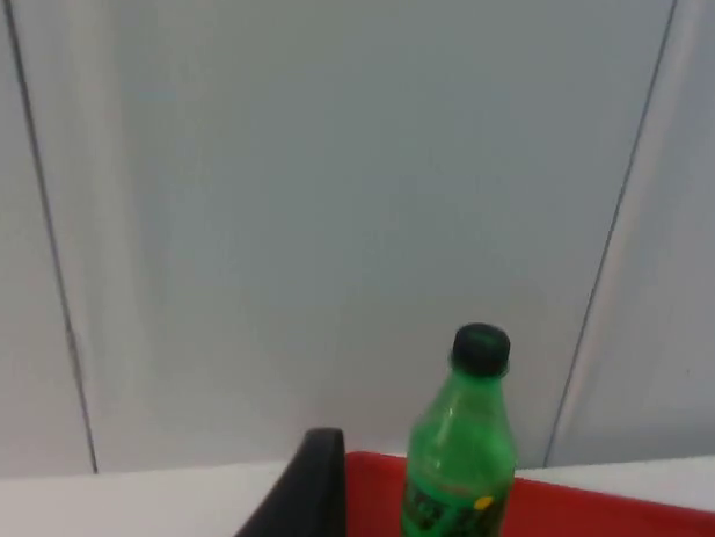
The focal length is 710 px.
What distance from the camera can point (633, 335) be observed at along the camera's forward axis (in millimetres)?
579

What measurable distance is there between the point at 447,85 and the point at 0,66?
0.842 ft

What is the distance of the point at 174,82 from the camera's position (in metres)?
0.42

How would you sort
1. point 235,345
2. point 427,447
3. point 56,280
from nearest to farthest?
1. point 427,447
2. point 56,280
3. point 235,345

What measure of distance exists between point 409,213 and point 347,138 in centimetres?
7.1

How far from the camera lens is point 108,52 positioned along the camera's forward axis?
1.330ft

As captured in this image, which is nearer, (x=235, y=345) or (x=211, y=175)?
(x=211, y=175)

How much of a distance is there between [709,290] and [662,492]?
0.18m

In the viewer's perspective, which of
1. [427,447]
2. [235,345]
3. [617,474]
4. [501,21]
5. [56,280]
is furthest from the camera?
[617,474]

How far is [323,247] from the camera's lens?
0.49 m

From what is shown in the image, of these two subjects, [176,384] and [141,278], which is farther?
[176,384]

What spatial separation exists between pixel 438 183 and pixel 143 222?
195mm

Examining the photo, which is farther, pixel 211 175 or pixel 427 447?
pixel 211 175

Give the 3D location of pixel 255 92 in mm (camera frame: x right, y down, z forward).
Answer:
(-61, -105, 428)

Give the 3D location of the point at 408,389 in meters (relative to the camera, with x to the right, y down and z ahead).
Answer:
(0.041, 0.098, 0.573)

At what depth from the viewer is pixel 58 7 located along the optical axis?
1.279 ft

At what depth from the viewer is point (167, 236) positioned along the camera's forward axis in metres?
0.47

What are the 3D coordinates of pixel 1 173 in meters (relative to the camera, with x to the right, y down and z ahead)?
(-0.212, -0.057, 0.432)

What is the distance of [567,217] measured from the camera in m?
0.51

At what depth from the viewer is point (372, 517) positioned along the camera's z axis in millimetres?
551

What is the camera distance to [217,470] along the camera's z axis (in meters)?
0.59

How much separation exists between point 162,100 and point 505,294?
0.28m

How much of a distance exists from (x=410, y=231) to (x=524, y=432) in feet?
0.78
